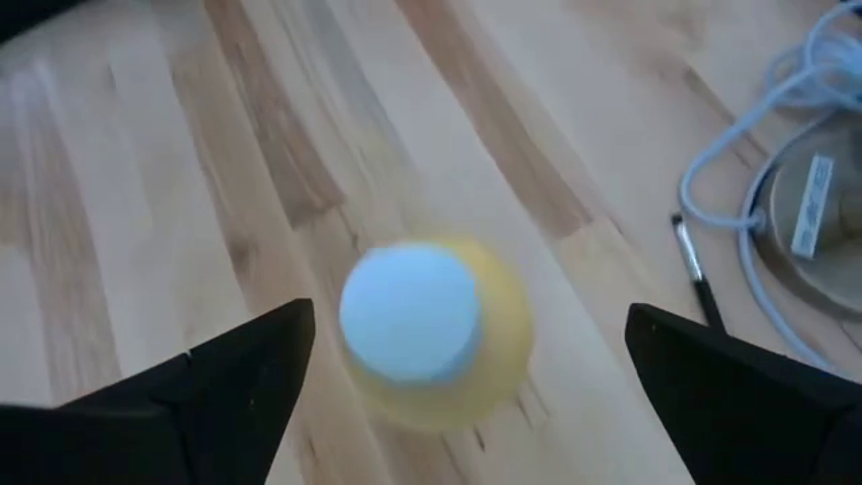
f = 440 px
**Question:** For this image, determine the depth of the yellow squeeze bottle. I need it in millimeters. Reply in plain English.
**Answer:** The scene depth at the yellow squeeze bottle is 86 millimeters.

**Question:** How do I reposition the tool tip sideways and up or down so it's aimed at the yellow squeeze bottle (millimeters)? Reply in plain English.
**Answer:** The horizontal and vertical correction to target the yellow squeeze bottle is 10 millimeters to the left and 14 millimeters up.

